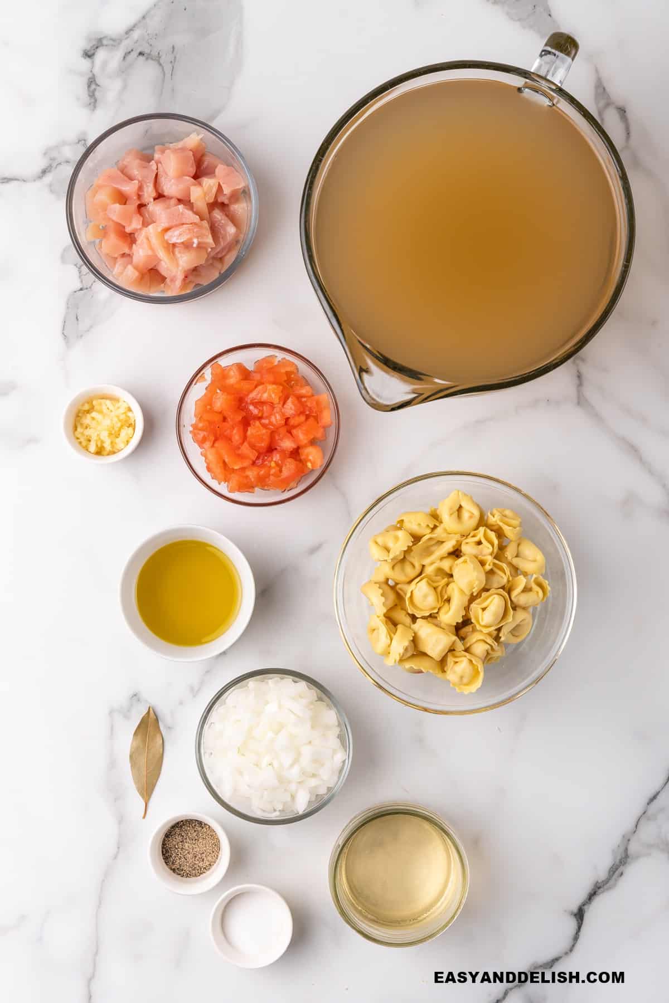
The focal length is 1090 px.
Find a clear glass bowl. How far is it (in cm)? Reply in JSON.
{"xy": [517, 655], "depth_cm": 71.1}
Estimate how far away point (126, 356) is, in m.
0.748
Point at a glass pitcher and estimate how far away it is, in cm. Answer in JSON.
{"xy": [544, 86], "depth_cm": 58.7}
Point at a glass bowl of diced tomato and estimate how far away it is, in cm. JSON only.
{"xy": [257, 425], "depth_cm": 70.5}
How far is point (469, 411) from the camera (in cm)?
74.1
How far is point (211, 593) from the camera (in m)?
0.743
